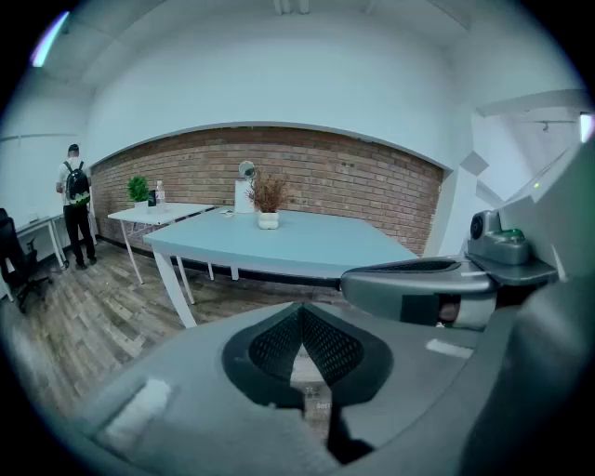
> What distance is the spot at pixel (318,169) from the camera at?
About 1042 millimetres.
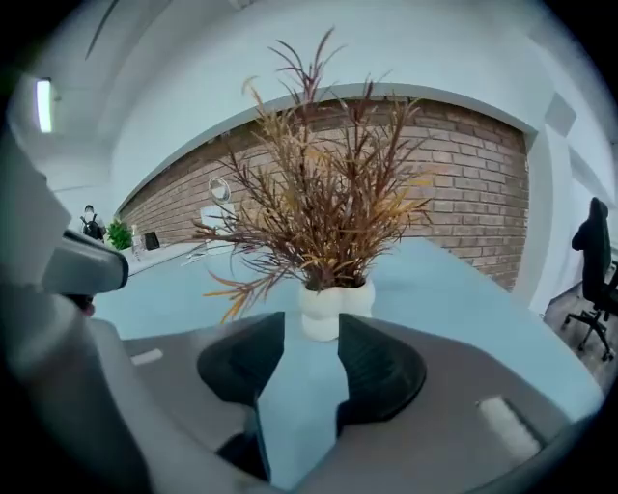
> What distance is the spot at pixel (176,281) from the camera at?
About 343 millimetres.
